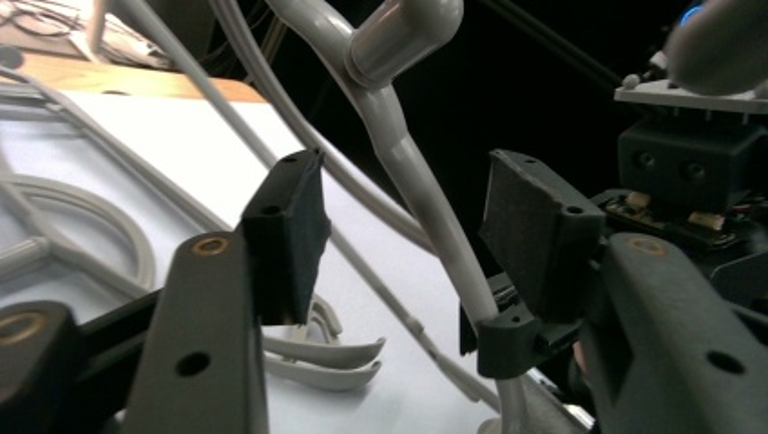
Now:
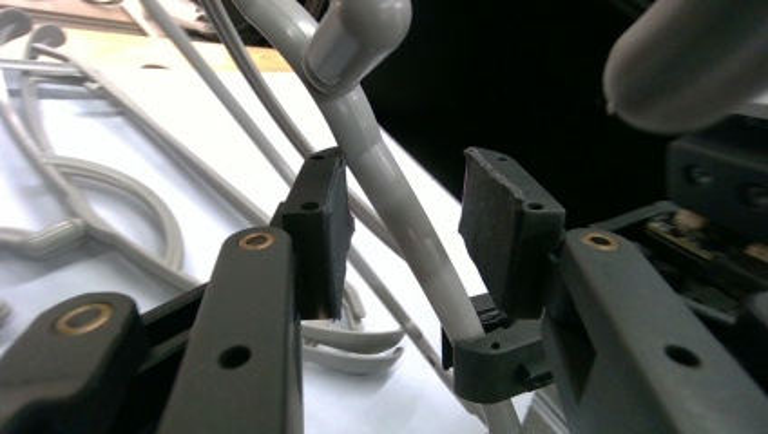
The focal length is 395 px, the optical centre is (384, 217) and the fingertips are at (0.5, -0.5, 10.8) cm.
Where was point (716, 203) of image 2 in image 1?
[660, 181]
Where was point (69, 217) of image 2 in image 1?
[32, 237]
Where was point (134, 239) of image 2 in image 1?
[103, 258]
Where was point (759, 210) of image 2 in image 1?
[697, 183]
